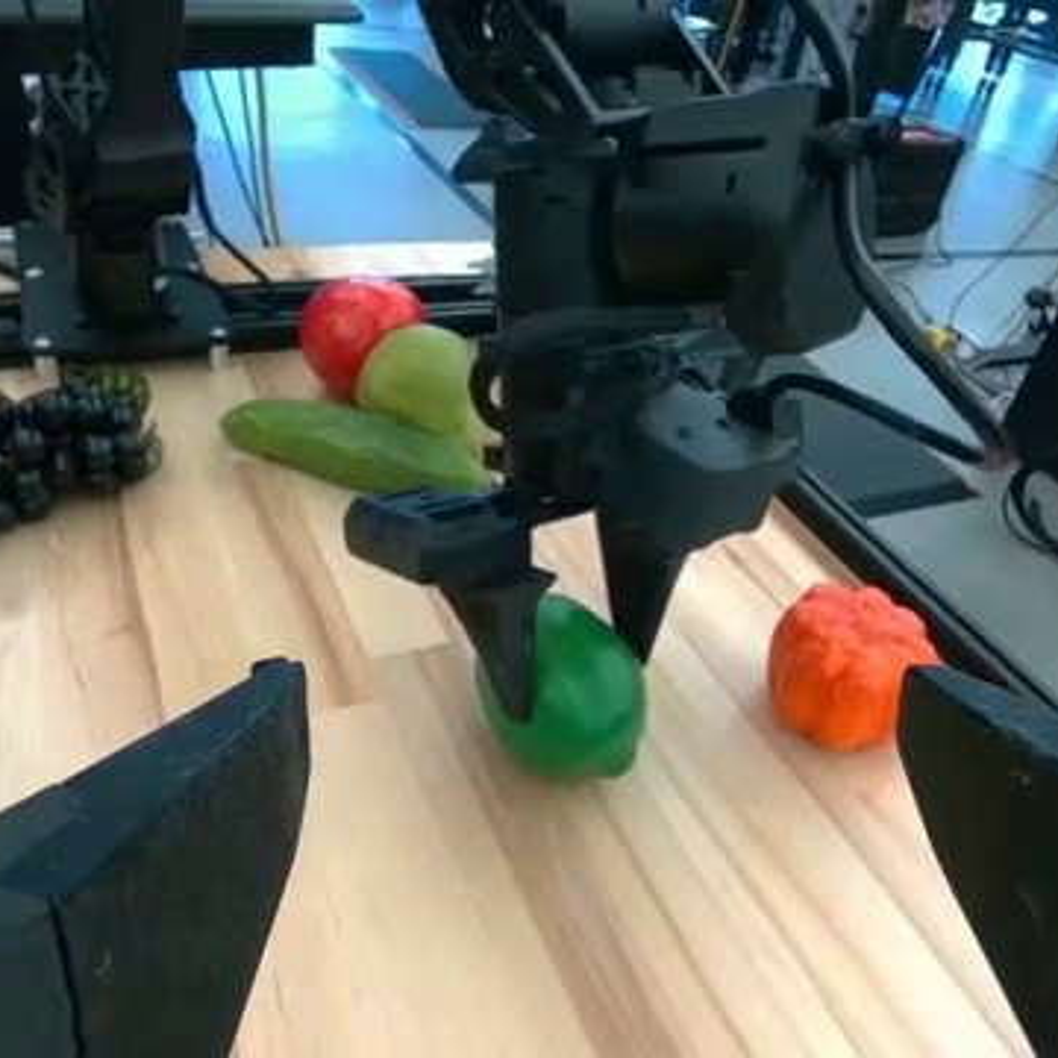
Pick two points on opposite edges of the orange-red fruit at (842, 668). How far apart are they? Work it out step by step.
Physical size: about 7.9 cm
Edge pixels: (803, 739), (883, 596)
Size in the image = sqrt((883 - 803)^2 + (739 - 596)^2) = 164 px
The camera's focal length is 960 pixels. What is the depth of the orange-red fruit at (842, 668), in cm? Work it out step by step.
Distance = focal length * physical size / size in the image = 960 * 7.9 / 164 = 46.2 cm
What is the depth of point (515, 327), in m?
0.331
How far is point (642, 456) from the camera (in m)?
0.326
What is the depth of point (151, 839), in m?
0.068
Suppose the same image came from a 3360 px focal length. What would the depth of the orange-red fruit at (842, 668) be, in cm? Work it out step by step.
Distance = focal length * physical size / size in the image = 3360 * 7.9 / 164 = 161.9 cm
